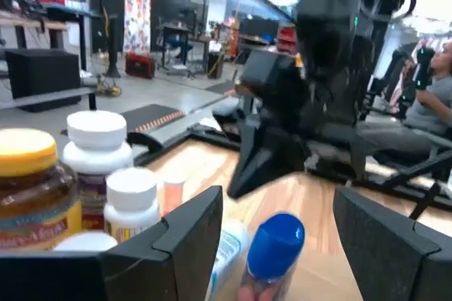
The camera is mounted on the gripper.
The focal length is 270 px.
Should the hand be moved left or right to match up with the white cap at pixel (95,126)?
Left
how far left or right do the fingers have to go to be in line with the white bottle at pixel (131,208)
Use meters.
0.124 m to the left
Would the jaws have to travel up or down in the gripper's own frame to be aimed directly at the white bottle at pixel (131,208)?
Down
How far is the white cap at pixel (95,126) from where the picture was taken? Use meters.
0.253 m
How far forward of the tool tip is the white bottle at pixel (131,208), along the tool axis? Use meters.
0.112 m
